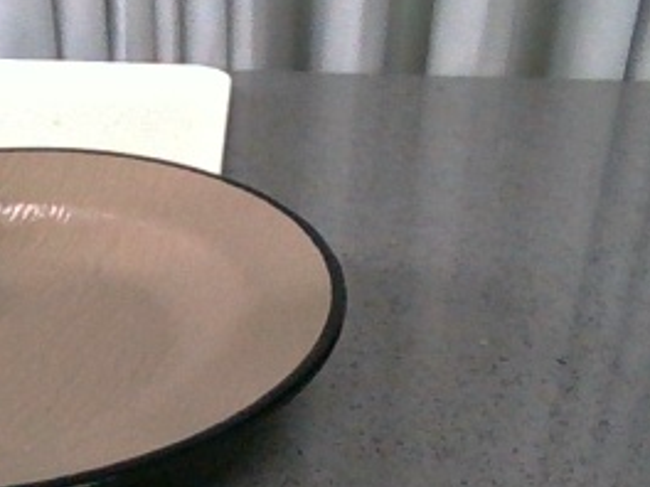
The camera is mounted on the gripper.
[request] Depth of the grey speckled table at x=629, y=394 from the viewer? Measure in inches.
[reply] 13.8
[request] If you measured straight from the plate at x=16, y=357 to the grey speckled table at x=629, y=394 with a ruler, what would you get? Measure in inches.
[reply] 8.4
[request] Is the plate at x=16, y=357 or the spot at x=599, y=67 the nearer one?
[reply] plate at x=16, y=357
[request] What depth does the camera see the spot at x=62, y=15 at? Measure in inches.
[reply] 28.1
